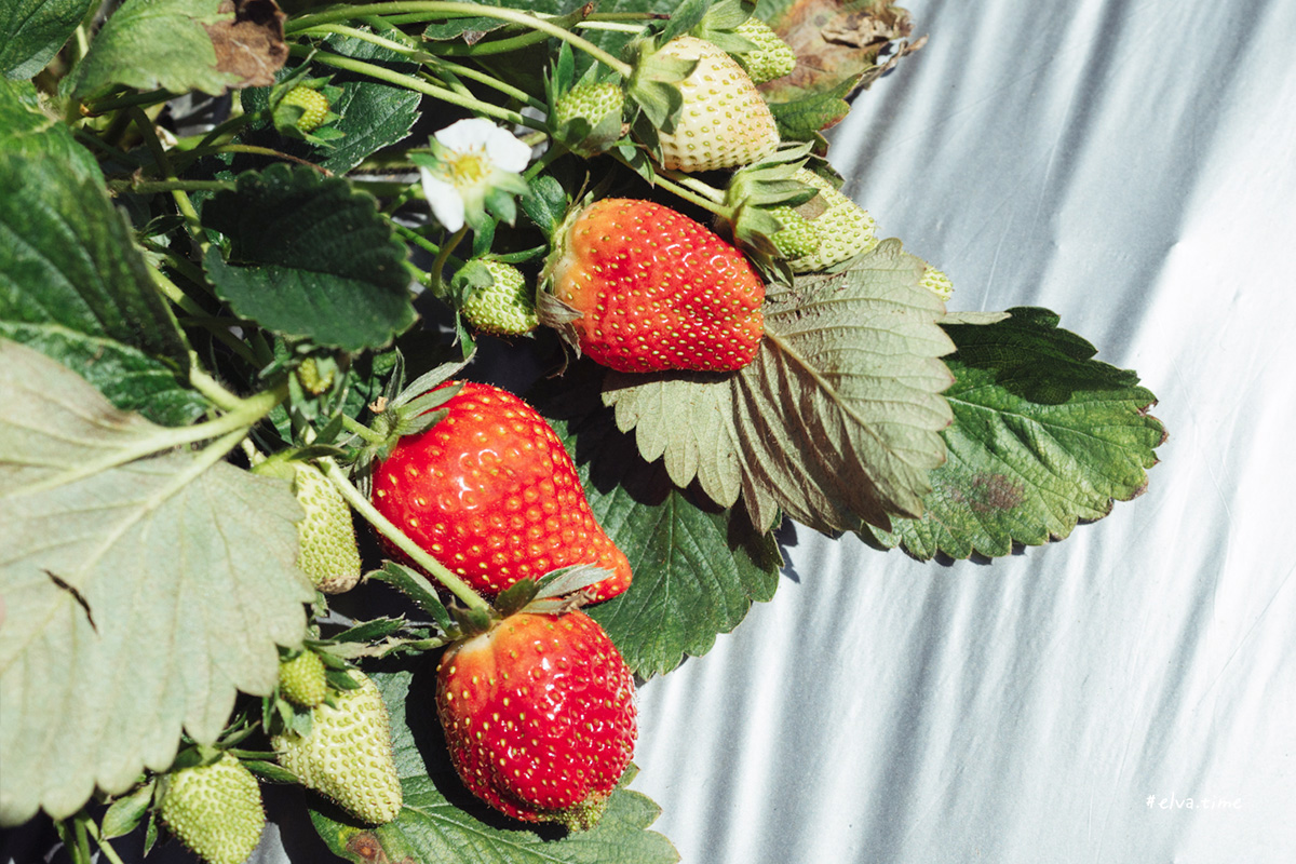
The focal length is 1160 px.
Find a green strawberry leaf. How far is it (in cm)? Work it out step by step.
Location: (811, 403)
Endpoints: (648, 460), (952, 346)
Span in pixels = sqrt((952 - 648)^2 + (460 - 346)^2) = 325 px
Real span: about 5.9 cm
Depth = focal length * real span / span in pixels = 1160 * 5.9 / 325 = 21.1 cm
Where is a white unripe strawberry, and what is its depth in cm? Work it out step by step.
Location: (715, 112)
Endpoints: (698, 38), (730, 167)
Span in pixels = sqrt((730 - 698)^2 + (167 - 38)^2) = 133 px
Real span: about 2.3 cm
Depth = focal length * real span / span in pixels = 1160 * 2.3 / 133 = 20.1 cm
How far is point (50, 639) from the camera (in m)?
0.17
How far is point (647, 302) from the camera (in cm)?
20.5
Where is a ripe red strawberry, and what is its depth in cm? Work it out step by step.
Location: (495, 495)
Endpoints: (402, 437), (630, 578)
Span in pixels = sqrt((630 - 402)^2 + (578 - 437)^2) = 268 px
Real span: about 4.7 cm
Depth = focal length * real span / span in pixels = 1160 * 4.7 / 268 = 20.3 cm
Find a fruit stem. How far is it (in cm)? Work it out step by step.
Location: (415, 84)
Endpoints: (291, 48), (542, 125)
Span in pixels = sqrt((542 - 291)^2 + (125 - 48)^2) = 263 px
Real span: about 4.5 cm
Depth = focal length * real span / span in pixels = 1160 * 4.5 / 263 = 19.8 cm
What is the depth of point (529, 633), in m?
0.20
